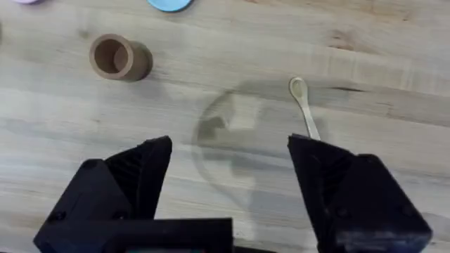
From one end to the other, the cup is roughly 3 inches.
Edge to edge, the cup spans 2 inches.
The rounded utensil lies at roughly 16 inches from the camera.
A straight line from the rounded utensil seen at (304, 105) to the cup seen at (115, 57) would be 12 inches long.
